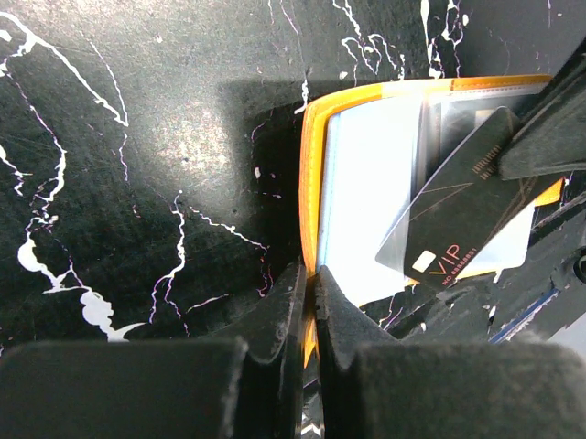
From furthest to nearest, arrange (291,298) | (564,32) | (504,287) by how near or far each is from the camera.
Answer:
1. (504,287)
2. (564,32)
3. (291,298)

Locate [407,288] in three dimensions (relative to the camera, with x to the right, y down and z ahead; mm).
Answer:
(63, 38, 213)

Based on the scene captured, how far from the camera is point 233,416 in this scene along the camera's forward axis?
36 millimetres

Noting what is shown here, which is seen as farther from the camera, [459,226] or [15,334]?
[459,226]

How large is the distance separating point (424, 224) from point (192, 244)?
10.7cm

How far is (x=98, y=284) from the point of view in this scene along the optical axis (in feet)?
0.427

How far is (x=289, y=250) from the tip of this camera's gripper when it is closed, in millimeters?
19

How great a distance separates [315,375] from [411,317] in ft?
0.231

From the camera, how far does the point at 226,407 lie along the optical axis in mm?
34

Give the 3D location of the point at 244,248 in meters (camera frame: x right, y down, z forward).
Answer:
(-0.019, 0.011, 0.154)

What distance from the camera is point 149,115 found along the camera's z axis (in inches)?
4.81

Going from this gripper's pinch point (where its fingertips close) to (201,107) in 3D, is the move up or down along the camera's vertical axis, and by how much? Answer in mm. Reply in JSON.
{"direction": "up", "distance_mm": 55}

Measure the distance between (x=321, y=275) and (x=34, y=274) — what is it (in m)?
0.086

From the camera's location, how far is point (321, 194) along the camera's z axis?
138 mm

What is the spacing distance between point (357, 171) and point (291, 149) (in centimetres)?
2.8

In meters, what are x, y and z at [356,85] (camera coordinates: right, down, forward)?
(0.025, -0.053, 0.157)

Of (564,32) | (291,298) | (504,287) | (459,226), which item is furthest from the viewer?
(504,287)

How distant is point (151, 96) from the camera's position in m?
0.121

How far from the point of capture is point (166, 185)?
0.430 feet

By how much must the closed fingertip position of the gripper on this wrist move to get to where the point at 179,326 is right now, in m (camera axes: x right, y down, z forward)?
(-0.048, 0.021, 0.001)

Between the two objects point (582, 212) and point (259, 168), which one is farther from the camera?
point (582, 212)

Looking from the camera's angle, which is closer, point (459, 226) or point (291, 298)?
point (291, 298)

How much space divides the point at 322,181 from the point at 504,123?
0.085 meters

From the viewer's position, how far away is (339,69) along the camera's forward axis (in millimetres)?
150

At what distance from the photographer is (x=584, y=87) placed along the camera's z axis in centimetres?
13.8

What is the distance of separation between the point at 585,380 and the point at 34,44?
0.129 m

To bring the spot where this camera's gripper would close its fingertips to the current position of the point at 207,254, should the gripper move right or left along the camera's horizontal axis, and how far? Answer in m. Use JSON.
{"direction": "left", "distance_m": 0.037}
